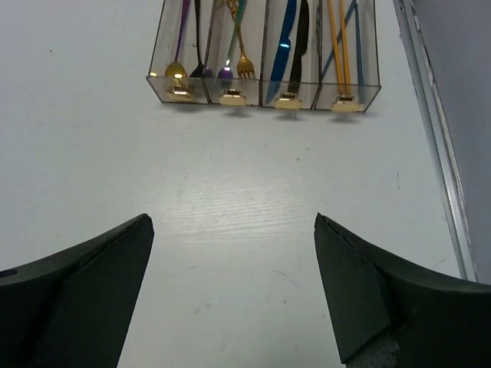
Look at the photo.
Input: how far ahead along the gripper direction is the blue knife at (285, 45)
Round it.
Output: Approx. 41 cm.
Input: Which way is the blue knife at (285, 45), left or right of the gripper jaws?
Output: I'd say right.
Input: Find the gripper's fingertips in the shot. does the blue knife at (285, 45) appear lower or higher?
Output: The blue knife at (285, 45) is higher in the shot.
